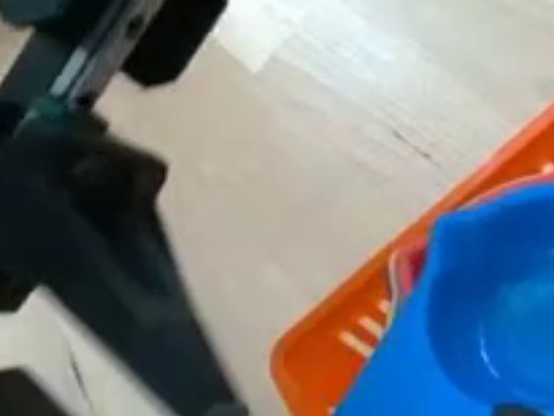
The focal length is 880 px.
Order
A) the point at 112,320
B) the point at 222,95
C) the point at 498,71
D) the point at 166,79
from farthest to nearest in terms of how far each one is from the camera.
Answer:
the point at 222,95
the point at 498,71
the point at 166,79
the point at 112,320

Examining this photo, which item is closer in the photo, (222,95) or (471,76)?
(471,76)

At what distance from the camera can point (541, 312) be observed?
0.603 ft

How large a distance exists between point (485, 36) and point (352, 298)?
0.446 ft

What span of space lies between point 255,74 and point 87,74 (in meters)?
0.21

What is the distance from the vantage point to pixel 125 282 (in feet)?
0.60

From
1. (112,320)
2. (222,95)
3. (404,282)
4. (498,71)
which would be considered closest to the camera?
(112,320)

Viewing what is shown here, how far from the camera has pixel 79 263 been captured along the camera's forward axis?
6.96 inches

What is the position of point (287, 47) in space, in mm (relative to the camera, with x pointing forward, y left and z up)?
(388, -5, 68)

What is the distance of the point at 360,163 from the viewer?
332 millimetres

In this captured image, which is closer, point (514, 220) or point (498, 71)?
point (514, 220)

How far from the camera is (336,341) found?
0.24 m

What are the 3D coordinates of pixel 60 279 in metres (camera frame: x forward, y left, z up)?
(0.177, 0.043, -0.015)

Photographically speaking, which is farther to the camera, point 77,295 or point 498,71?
point 498,71

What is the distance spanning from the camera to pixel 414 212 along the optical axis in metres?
0.31

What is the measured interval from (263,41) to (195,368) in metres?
0.25

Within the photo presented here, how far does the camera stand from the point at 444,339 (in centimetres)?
18.5

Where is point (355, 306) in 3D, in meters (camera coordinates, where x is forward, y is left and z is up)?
(0.234, -0.021, -0.027)

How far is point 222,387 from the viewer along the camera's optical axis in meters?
0.18

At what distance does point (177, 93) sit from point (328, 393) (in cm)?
22.4

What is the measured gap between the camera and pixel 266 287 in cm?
33.3

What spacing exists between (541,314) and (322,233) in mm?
150

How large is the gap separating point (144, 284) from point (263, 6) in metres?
0.25
